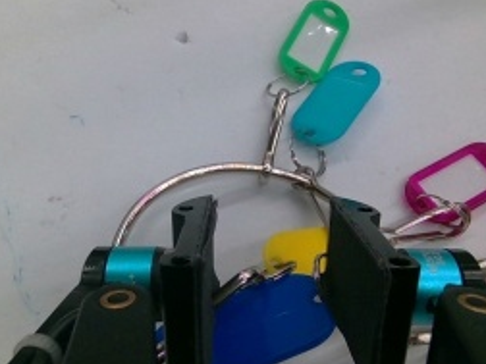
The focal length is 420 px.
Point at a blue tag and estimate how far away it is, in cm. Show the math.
Location: (326, 114)
Edge pixels: (315, 87), (355, 117)
Span in the image = √((355 − 315)² + (117 − 87)²) = 50 px
Actual span ≈ 2.0 cm
Depth = focal length × actual span / span in the image = 420 × 2.0 / 50 = 16.8 cm
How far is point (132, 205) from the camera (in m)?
0.149
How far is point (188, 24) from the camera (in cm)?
18.7
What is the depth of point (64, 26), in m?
0.184
